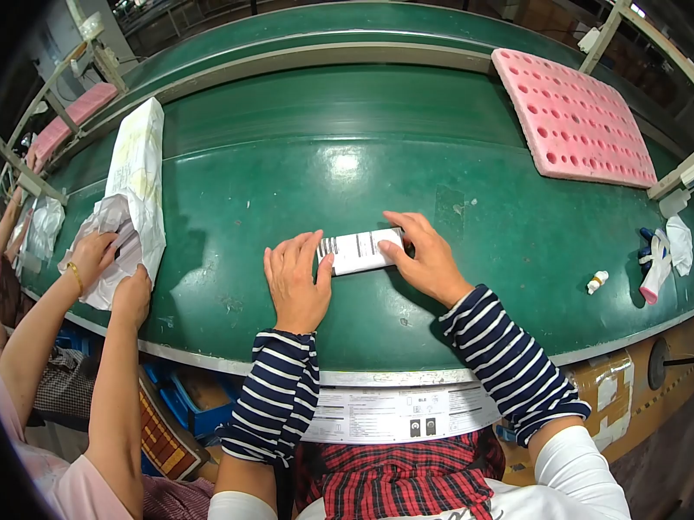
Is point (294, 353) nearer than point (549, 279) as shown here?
Yes

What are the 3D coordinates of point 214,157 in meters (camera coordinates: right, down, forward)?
(-0.280, -0.209, 0.472)

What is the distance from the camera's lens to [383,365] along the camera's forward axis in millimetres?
334

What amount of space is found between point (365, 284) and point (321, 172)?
20.8 centimetres

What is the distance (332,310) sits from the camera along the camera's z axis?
364 millimetres

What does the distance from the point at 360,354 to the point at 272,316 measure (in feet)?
0.45

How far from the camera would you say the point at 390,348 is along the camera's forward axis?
0.34 metres

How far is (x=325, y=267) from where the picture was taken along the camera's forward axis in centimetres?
35.5

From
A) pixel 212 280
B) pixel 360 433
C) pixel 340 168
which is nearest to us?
pixel 360 433

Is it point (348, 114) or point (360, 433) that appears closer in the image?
point (360, 433)

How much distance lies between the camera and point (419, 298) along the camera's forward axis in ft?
1.17

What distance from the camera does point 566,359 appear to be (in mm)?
302

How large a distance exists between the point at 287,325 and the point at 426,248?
192 millimetres

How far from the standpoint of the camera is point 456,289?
298mm

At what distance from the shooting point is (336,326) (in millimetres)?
355

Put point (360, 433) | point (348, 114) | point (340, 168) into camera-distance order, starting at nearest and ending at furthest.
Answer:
point (360, 433), point (340, 168), point (348, 114)

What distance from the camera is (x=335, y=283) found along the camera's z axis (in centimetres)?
37.3

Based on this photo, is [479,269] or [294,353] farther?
[479,269]

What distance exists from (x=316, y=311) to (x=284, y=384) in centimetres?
10.1

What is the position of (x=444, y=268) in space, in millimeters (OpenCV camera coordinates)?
(115, 10, 303)

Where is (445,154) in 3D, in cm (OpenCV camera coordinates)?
(17.3, -19.1, 42.8)

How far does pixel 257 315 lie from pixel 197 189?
283mm

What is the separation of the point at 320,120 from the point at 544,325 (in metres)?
0.55
